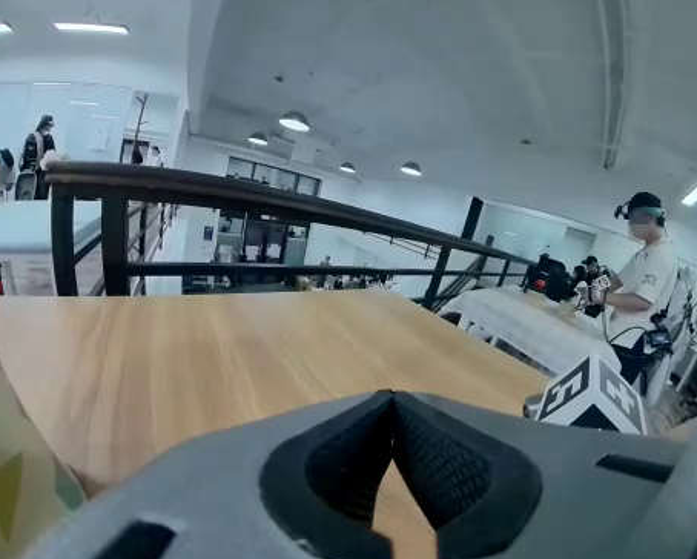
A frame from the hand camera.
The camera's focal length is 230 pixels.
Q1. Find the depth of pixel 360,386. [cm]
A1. Roughly 35.4cm from the viewpoint.

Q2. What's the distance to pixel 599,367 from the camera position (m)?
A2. 0.105m from the camera.

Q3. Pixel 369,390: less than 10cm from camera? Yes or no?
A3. no

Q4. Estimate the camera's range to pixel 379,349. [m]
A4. The depth is 0.467m.

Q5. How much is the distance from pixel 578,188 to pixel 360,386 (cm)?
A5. Roughly 563.7cm.

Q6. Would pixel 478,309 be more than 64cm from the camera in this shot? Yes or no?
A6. yes

